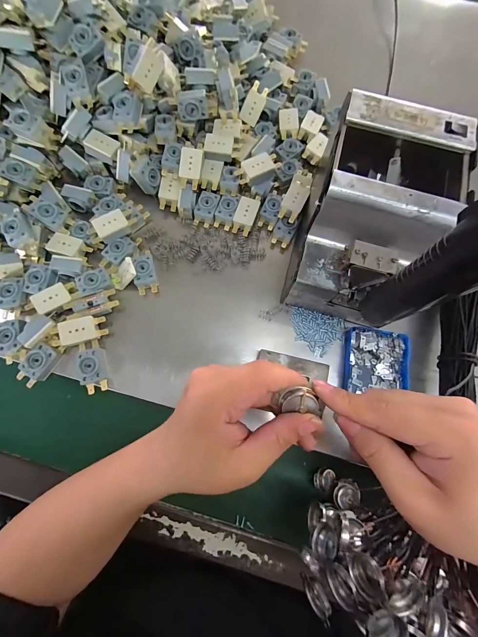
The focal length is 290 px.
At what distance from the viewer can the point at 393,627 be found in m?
0.184

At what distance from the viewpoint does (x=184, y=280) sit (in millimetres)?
372

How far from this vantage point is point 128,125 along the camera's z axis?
0.356 meters

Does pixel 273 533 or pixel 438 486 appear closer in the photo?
pixel 438 486

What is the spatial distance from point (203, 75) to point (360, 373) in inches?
17.10

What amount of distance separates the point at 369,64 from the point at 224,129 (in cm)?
30.5

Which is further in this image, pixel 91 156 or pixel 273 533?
pixel 91 156

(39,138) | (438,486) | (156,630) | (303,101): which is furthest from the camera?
(303,101)

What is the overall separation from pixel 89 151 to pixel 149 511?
452mm

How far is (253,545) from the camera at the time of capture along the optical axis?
1.032ft

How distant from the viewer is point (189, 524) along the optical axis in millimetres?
317

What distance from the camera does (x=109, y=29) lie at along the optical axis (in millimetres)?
372

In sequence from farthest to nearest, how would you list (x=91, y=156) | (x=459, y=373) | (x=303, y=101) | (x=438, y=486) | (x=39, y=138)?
(x=303, y=101) > (x=91, y=156) > (x=39, y=138) > (x=459, y=373) > (x=438, y=486)

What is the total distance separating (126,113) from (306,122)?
24.5 centimetres

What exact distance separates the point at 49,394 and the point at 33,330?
7.9 centimetres

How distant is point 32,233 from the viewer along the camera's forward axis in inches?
13.38

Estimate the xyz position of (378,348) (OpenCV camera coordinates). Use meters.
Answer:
(0.168, 0.037, 0.343)

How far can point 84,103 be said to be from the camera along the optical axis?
351 millimetres

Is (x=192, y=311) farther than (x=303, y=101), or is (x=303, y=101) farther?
(x=303, y=101)

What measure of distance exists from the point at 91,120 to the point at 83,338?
0.279 m

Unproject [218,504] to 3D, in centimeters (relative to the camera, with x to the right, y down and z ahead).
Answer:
(-2.3, 21.2, 32.6)

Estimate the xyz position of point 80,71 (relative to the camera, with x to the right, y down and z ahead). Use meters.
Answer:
(-0.191, -0.297, 0.343)

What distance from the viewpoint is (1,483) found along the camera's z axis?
0.336m
